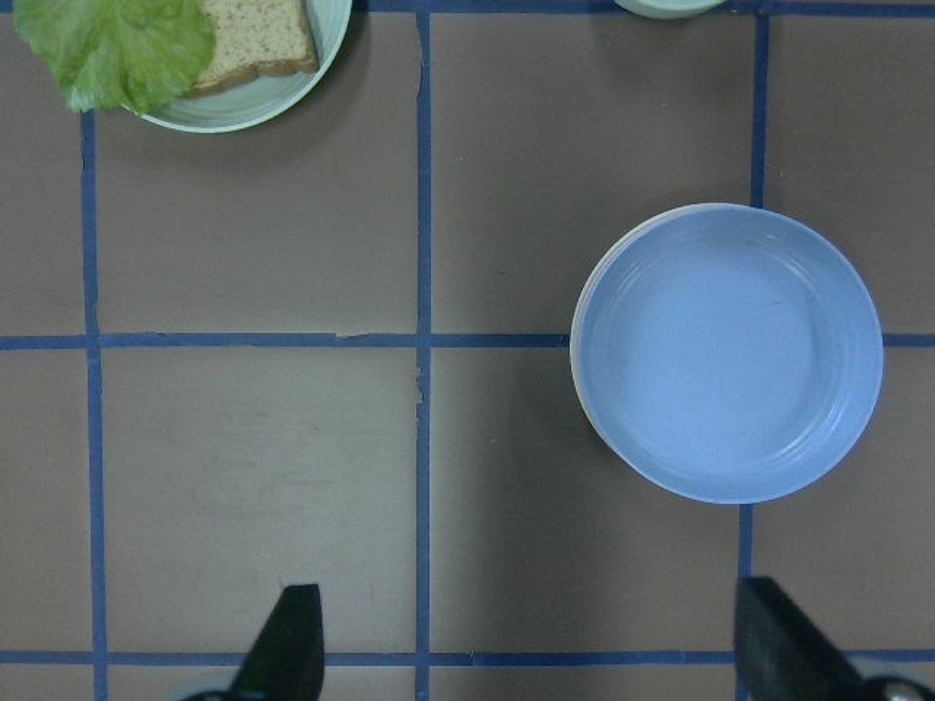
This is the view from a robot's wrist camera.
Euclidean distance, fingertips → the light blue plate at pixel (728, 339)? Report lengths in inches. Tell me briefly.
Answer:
The light blue plate at pixel (728, 339) is located 15.1 inches from the end effector's fingertips.
